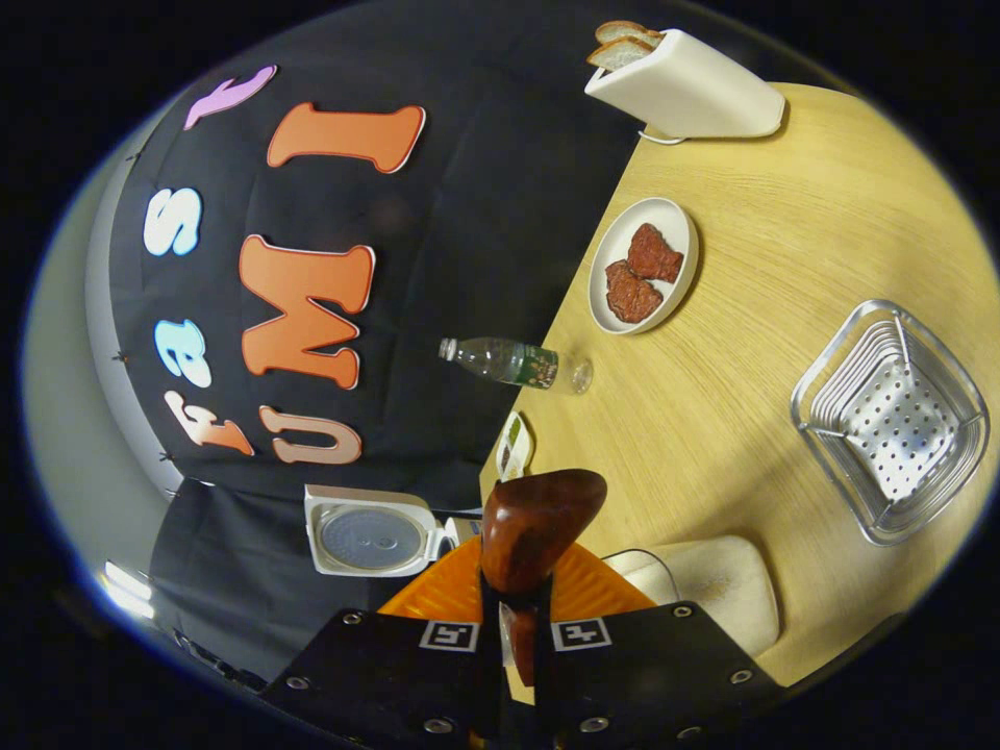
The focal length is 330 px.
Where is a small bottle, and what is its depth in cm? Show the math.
Location: (505, 360)
Endpoints: (439, 347), (590, 377)
Size in pixels = √((590 - 439)² + (377 - 347)²) = 154 px
Physical size ≈ 22.0 cm
Distance = focal length · physical size / size in pixels = 330 · 22.0 / 154 = 47.1 cm
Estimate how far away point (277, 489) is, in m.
0.85
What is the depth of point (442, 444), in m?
0.87
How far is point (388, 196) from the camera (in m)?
0.47
